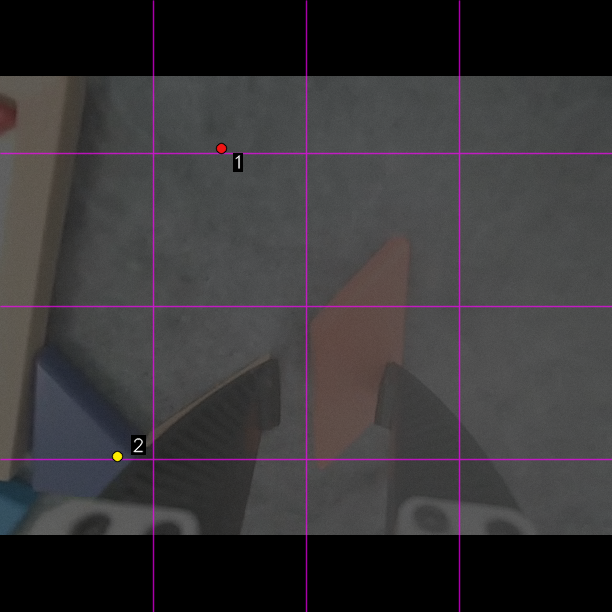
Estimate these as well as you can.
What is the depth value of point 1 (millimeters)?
108
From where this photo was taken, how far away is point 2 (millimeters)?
141
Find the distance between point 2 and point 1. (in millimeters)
102
